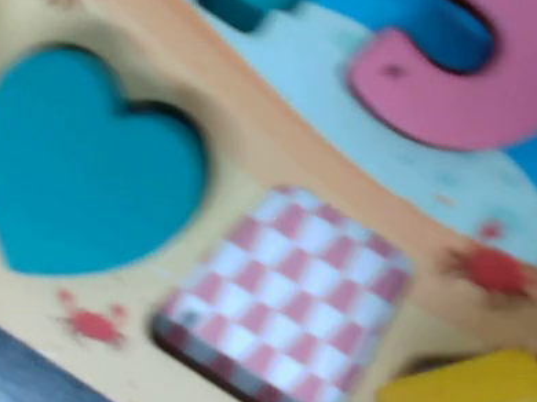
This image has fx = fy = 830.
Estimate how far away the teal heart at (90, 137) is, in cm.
9.8
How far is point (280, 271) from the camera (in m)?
0.10
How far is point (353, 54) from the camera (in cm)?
9.3
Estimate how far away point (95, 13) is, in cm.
9.9
